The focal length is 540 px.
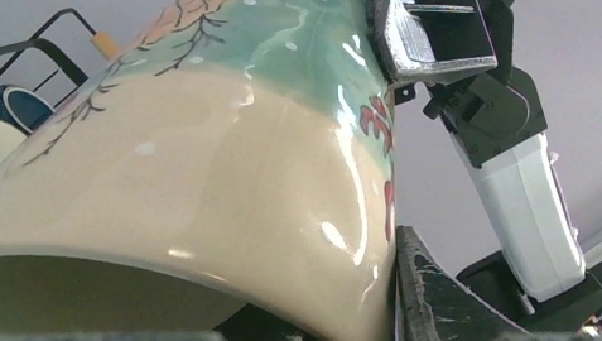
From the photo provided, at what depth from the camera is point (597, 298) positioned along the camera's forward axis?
433mm

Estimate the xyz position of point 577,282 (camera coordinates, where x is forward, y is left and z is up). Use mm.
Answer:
(439, -238, -97)

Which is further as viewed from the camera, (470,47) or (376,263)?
(470,47)

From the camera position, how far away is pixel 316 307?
0.284 ft

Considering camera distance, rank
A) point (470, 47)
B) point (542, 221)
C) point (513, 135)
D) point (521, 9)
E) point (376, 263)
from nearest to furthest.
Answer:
point (376, 263)
point (470, 47)
point (513, 135)
point (542, 221)
point (521, 9)

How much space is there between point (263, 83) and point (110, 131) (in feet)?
0.103

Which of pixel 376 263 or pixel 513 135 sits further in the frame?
pixel 513 135

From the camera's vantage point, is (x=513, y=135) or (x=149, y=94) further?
(x=513, y=135)

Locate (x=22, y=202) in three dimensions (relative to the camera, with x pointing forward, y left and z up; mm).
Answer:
(93, 44, -5)

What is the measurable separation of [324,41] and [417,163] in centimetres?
66.1

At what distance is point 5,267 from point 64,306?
0.72 inches

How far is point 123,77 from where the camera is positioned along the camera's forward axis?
0.121 metres

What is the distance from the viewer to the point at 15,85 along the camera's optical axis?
2.112 feet

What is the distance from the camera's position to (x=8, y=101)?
1.878ft

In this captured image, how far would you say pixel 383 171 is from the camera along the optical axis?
0.414 feet

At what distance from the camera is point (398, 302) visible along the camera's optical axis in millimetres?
109

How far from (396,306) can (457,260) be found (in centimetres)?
76.3

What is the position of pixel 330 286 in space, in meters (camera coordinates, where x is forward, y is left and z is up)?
(0.094, -0.005, -0.020)

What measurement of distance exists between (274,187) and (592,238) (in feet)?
2.768

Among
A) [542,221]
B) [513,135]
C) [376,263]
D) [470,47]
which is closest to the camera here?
[376,263]

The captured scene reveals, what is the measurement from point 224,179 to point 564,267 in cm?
41.5

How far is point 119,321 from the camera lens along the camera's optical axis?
0.141m

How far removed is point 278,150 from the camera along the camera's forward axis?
10.4 cm
